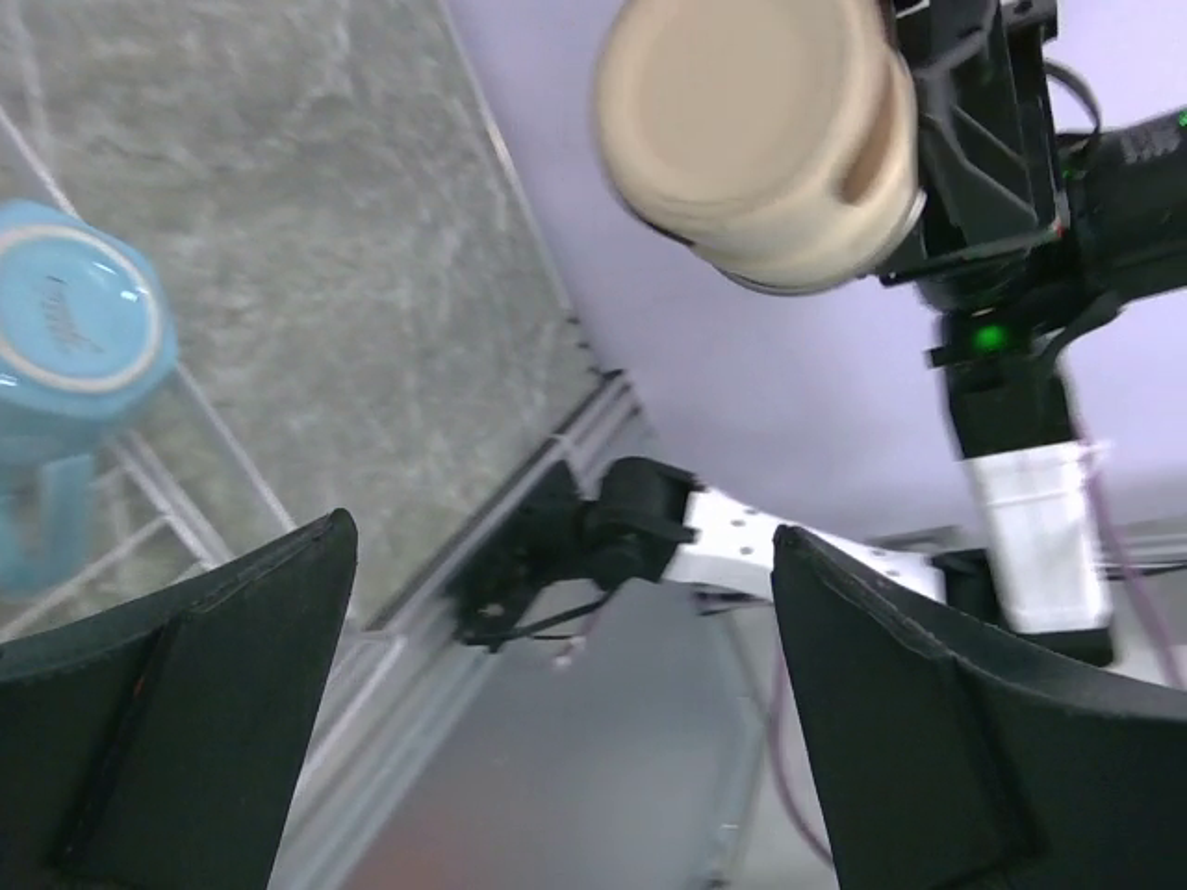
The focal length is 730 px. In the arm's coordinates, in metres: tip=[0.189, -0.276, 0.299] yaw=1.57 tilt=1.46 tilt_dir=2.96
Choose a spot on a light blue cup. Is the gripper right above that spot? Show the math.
Light blue cup: at (88, 334)
Spot straight below the gripper: left of the image
Error right in the image ≈ -0.052 m (as if seen from straight overhead; perspective puts the point's pixel right of the landing spot)
Error up in the image ≈ 0.064 m
Image right, in the arm's axes = (cos(yaw), sin(yaw)) = (cos(1.57), sin(1.57)) = (0.001, 1.000)
Image up, in the arm's axes = (-sin(yaw), cos(yaw)) = (-1.000, 0.001)
Move = error right × image right + error up × image up = -0.052 × (0.001, 1.000) + 0.064 × (-1.000, 0.001) = (-0.064, -0.052) m
Goal = tip + move = (0.189, -0.276) + (-0.064, -0.052) = (0.125, -0.328) m
Distance to move = √((-0.064)² + (-0.052)²) = 0.082 m
Lined up (within 0.02 m)? 0.082 ≥ 0.02, so no
